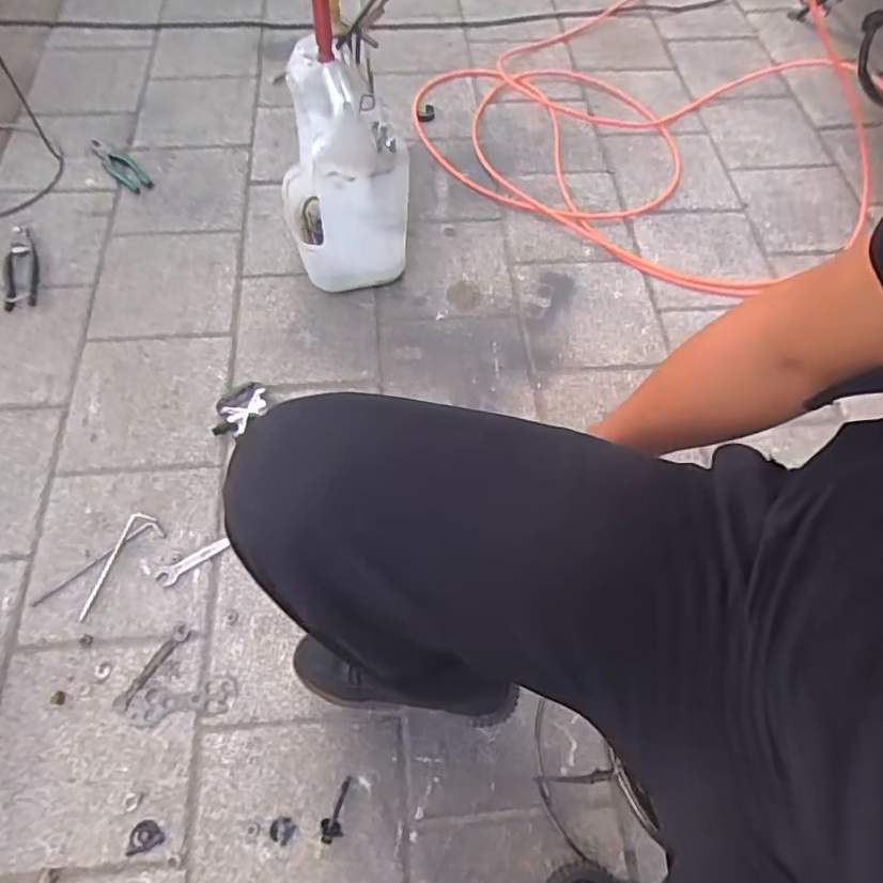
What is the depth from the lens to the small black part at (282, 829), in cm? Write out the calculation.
Opposite edges: (282, 815), (282, 846)
Real span parallel to the image plane ~ 3.6 cm
Apparent span = 846 - 815 = 31 px
Focal length ~ 610 px
Depth = focal length * real span / apparent span = 610 * 3.6 / 31 = 70.8 cm
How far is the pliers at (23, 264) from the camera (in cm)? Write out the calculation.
Opposite edges: (15, 227), (15, 307)
Real span parallel to the image plane ~ 14.4 cm
Apparent span = 307 - 227 = 80 px
Depth = focal length * real span / apparent span = 610 * 14.4 / 80 = 109.8 cm
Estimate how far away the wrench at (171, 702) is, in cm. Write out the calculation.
Opposite edges: (114, 708), (238, 688)
Real span parallel to the image plane ~ 15.8 cm
Apparent span = sqrt((238 - 114)**2 + (708 - 688)**2) = 126 px
Depth = focal length * real span / apparent span = 610 * 15.8 / 126 = 76.5 cm
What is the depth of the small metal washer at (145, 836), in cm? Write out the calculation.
Opposite edges: (128, 839), (165, 838)
Real span parallel to the image plane ~ 4.2 cm
Apparent span = sqrt((165 - 128)**2 + (839 - 838)**2) = 37 px
Depth = focal length * real span / apparent span = 610 * 4.2 / 37 = 69.2 cm
